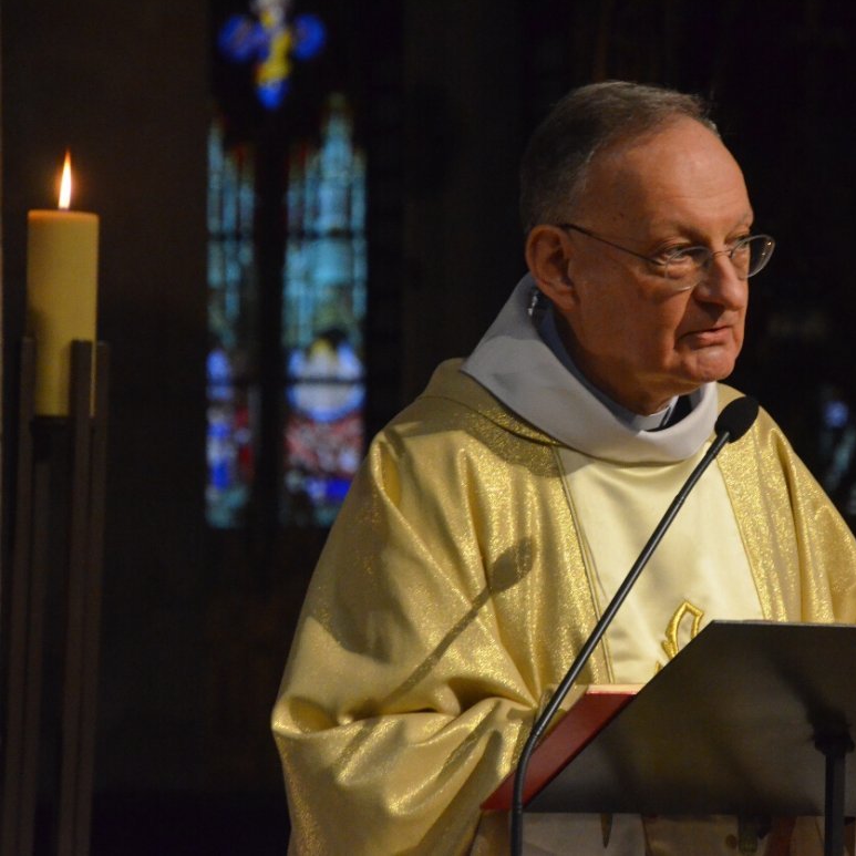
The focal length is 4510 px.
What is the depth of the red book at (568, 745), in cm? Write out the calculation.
Edges: (616, 685), (491, 813)
Actual span ~ 19.6 cm
Span in the image = sqrt((616 - 491)**2 + (813 - 685)**2) = 179 px
Depth = focal length * actual span / span in the image = 4510 * 19.6 / 179 = 493.8 cm
